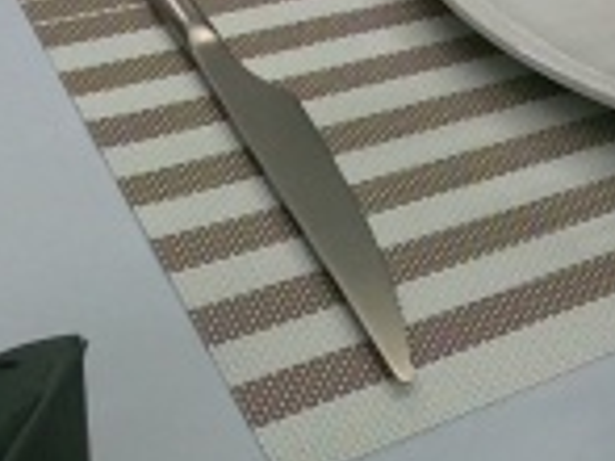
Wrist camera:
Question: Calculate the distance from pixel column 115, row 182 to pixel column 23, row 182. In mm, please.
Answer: ~23 mm

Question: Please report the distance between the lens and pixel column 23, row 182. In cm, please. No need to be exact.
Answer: About 23 cm.

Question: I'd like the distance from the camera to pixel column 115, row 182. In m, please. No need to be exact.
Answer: Depth: 0.23 m.

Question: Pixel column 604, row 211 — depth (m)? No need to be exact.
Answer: 0.25 m.

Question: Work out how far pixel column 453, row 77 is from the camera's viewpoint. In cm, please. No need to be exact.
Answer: Its depth is about 28 cm.

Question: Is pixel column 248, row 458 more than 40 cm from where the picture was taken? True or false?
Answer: false

